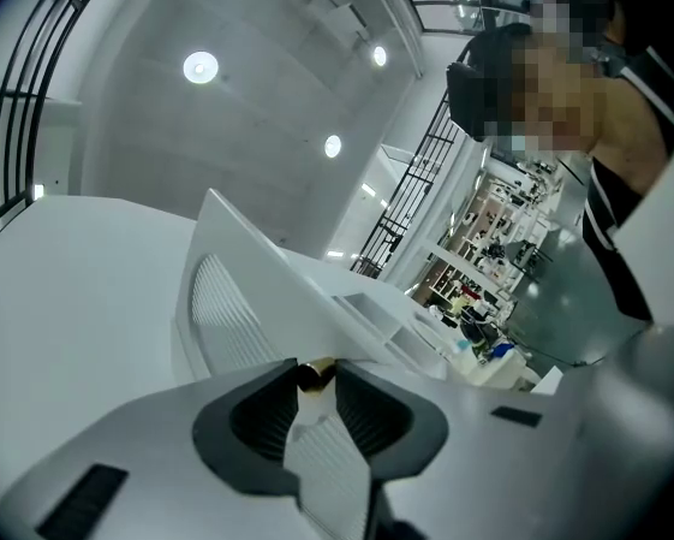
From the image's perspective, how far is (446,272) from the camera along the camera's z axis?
17.021 ft

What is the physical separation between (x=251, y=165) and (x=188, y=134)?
5.453 feet

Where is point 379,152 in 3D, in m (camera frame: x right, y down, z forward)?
(1.367, -3.626, 5.034)

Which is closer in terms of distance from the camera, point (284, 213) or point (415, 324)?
point (415, 324)

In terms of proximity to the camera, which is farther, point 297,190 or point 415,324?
point 297,190

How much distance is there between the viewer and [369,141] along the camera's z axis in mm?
5039

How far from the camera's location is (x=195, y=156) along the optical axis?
287.0cm

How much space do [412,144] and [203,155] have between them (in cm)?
548.6

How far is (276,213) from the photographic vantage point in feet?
16.621

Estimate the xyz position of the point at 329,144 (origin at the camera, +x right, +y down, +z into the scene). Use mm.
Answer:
(-134, -3542, 4547)

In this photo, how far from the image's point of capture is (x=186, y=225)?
4.131ft

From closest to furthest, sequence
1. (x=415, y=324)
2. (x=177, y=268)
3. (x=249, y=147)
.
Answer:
(x=177, y=268) → (x=415, y=324) → (x=249, y=147)

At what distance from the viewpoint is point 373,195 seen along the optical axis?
5.648 m

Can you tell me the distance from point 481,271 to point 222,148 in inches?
258.42

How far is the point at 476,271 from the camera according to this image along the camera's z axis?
3616mm

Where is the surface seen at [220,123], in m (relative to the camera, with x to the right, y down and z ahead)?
(-2.476, -3.276, 2.848)

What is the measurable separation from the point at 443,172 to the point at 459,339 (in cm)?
415.8

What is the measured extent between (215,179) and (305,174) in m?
2.524

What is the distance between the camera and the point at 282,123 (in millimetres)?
3693

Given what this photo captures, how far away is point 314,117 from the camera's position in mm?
4018

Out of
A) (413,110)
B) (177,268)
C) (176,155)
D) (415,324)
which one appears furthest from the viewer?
(413,110)

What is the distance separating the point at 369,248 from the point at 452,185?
2981 mm
